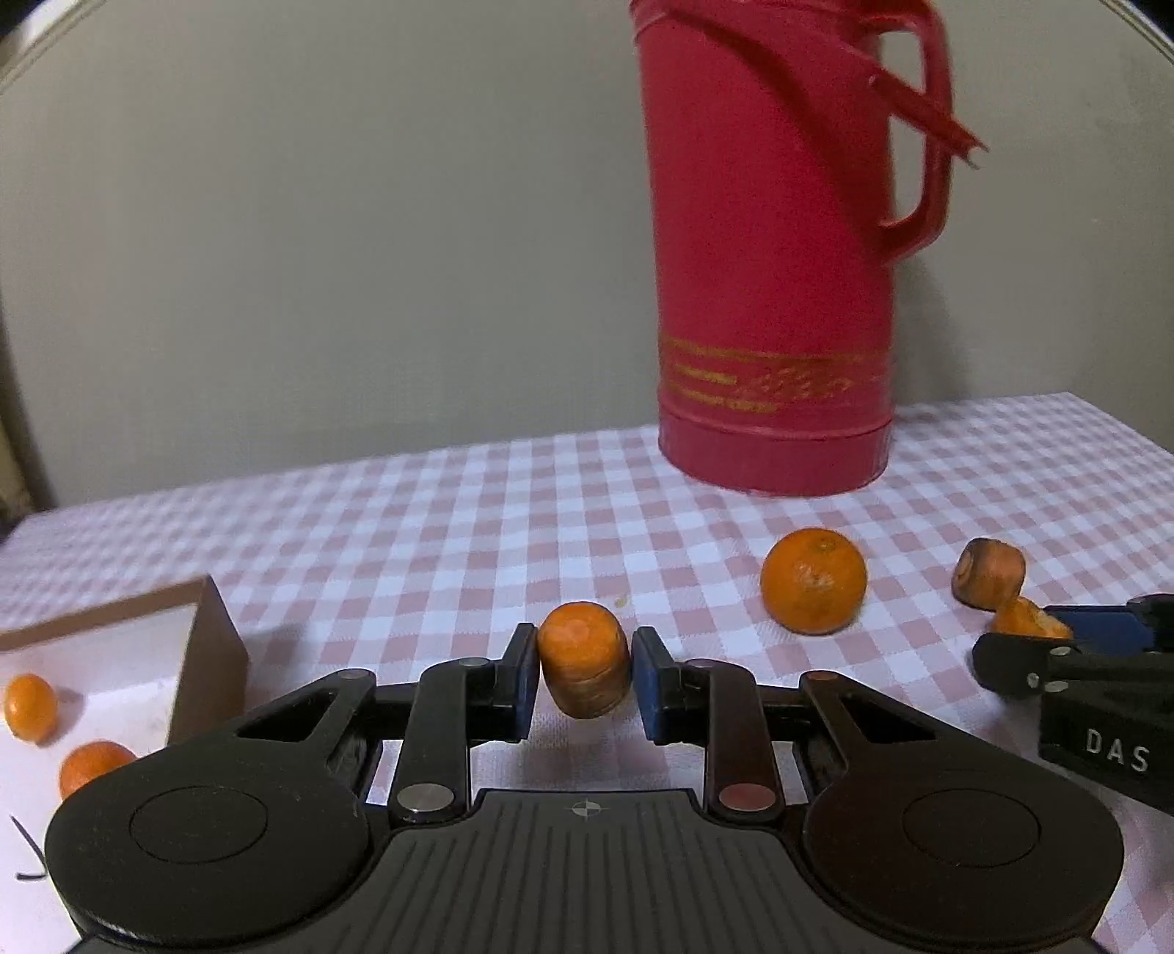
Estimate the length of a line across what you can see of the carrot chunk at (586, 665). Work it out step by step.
Physical size ≈ 3.4 cm
Edges: (574, 601), (596, 717)
Size in the image = √((596 − 574)² + (717 − 601)²) = 118 px
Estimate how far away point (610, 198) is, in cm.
34.9
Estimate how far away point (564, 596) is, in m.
0.234
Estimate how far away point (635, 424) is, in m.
0.430
